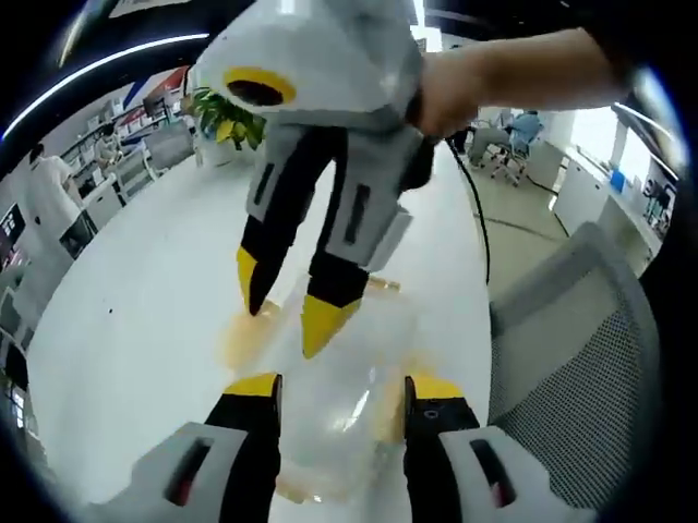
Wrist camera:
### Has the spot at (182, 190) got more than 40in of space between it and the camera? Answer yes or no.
no

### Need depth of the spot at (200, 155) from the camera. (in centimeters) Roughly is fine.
68

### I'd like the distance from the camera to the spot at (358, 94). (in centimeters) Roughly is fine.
6

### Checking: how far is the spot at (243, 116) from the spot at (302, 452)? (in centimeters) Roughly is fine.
68

